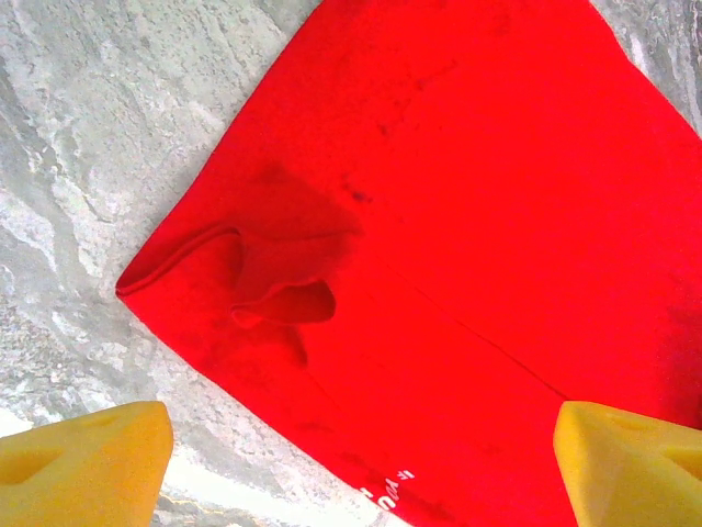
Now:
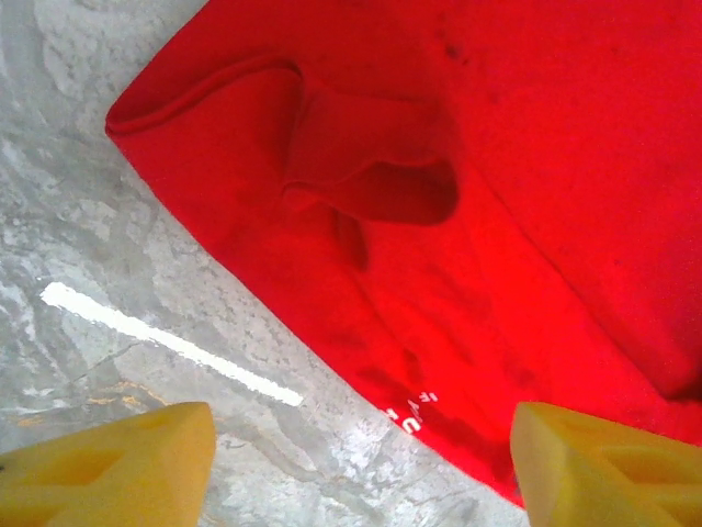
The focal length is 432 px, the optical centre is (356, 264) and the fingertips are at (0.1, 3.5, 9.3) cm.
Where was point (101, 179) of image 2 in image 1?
[116, 327]
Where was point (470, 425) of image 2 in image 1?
[449, 499]
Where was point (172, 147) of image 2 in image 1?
[161, 297]
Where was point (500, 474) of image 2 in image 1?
out of view
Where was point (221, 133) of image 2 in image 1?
[193, 282]
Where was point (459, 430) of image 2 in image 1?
[439, 506]
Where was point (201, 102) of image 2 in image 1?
[178, 264]
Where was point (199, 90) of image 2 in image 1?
[176, 257]
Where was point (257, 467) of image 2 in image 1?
out of view
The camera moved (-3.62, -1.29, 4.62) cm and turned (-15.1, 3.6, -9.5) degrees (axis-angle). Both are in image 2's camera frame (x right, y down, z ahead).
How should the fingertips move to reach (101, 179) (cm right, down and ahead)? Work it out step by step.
In image 1: (116, 327)
Lens distortion: small
Corrected for the turn = (116, 327) rotated by (15.1, -3.6, 9.5) degrees = (79, 168)
Disparity in x = 79 − 101 = -22 px
Pixels from centre = 79 − 356 = -277 px
Depth = (focal length × move right − pixels from centre × move ahead) ÷ disparity = (432 × (-3.62) − (-277) × 4.62) ÷ (-22) = (-1563.84 − (-1279.74)) ÷ (-22) = -284.1 ÷ (-22) = 12.9 cm
Right of the camera = (x − centre x) × depth ÷ focal length = (101 − 356) × 12.9 ÷ 432 = -7.6 cm
Down from the camera = (y − centre y) × depth ÷ focal length = (179 − 264) × 12.9 ÷ 432 = -2.5 cm
From the fingertips = (right, down, depth) − fingertips = (-7.6, -2.5, 12.9) − (0.1, 3.5, 9.3) = (-7.7, -6.0, 3.6) cm
Is that point where the fingertips would close? no
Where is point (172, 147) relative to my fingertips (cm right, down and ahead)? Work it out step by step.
In image 1: (161, 297)
Lens distortion: small
Corrected for the turn = (161, 297) rotated by (15.1, -3.6, 9.5) degrees = (129, 145)
Disparity in x = 129 − 172 = -43 px
Pixels from centre = 129 − 356 = -227 px
Depth = (focal length × move right − pixels from centre × move ahead) ÷ disparity = (432 × (-3.62) − (-227) × 4.62) ÷ (-43) = (-1563.84 − (-1048.74)) ÷ (-43) = -515.1 ÷ (-43) = 12.0 cm
Right of the camera = (x − centre x) × depth ÷ focal length = (172 − 356) × 12.0 ÷ 432 = -5.1 cm
Down from the camera = (y − centre y) × depth ÷ focal length = (147 − 264) × 12.0 ÷ 432 = -3.2 cm
From the fingertips = (right, down, depth) − fingertips = (-5.1, -3.2, 12.0) − (0.1, 3.5, 9.3) = (-5.2, -6.7, 2.7) cm
Is that point where the fingertips would close? no
